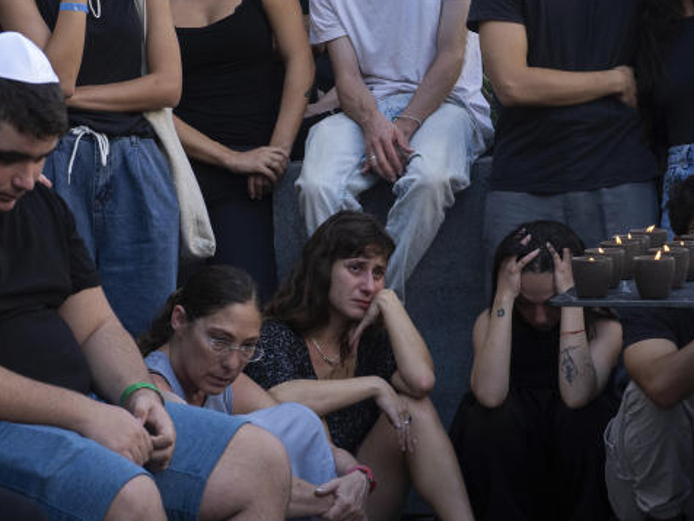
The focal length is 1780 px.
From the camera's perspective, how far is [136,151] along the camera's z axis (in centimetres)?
564

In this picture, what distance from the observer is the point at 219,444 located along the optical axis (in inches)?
165

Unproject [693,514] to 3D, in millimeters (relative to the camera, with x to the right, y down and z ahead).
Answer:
(1065, 781, 5530)

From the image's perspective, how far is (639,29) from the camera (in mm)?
6034

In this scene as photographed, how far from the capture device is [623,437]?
541 cm

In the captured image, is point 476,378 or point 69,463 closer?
point 69,463

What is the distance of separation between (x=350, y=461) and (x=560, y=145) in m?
1.41

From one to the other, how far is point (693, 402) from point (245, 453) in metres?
1.85

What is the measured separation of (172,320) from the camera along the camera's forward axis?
4.88m

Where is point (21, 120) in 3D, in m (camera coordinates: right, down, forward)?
(-0.73, -0.31, 3.96)

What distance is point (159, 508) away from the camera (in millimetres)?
3819

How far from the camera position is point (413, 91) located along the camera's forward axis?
21.1 feet

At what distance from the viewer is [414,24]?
21.0 feet

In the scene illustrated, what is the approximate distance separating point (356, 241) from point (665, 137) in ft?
3.96

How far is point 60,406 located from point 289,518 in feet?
3.77

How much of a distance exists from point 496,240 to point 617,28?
82 cm

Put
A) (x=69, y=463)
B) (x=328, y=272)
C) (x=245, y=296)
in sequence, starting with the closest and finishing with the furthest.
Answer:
(x=69, y=463)
(x=245, y=296)
(x=328, y=272)

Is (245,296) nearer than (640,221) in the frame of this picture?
Yes

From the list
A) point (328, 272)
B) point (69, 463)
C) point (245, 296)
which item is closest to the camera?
point (69, 463)

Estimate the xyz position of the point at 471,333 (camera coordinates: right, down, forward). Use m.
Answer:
(0.46, 0.27, 6.57)

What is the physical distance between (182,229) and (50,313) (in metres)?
1.58

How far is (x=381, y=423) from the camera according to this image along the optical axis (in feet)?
18.8

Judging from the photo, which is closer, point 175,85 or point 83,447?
point 83,447
